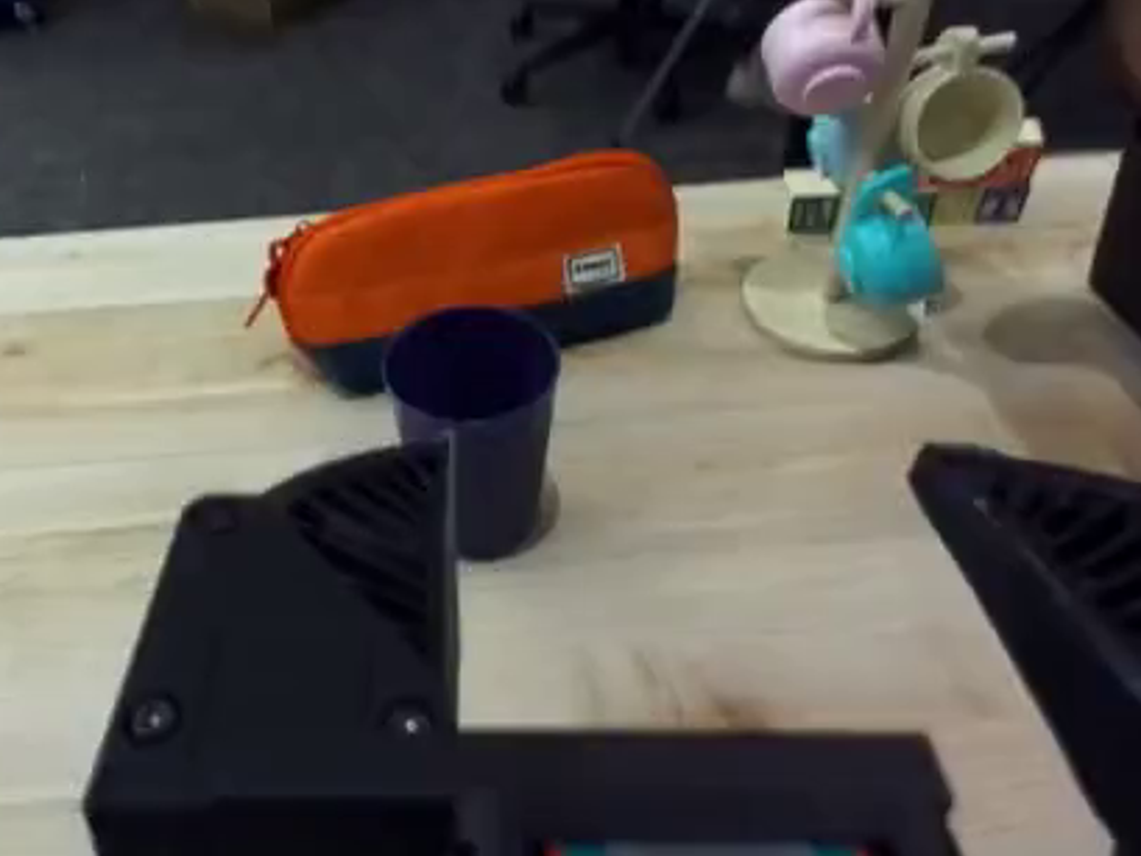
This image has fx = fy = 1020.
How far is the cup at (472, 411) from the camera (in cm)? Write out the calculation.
Physical size ≈ 11.7 cm
Edges: (472, 308), (472, 559)
Size in pixels = 559 - 308 = 251 px
Depth = focal length * physical size / size in pixels = 1020 * 11.7 / 251 = 47.5 cm
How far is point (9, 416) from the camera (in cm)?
58.2
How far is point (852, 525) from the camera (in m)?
0.487
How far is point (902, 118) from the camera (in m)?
0.515
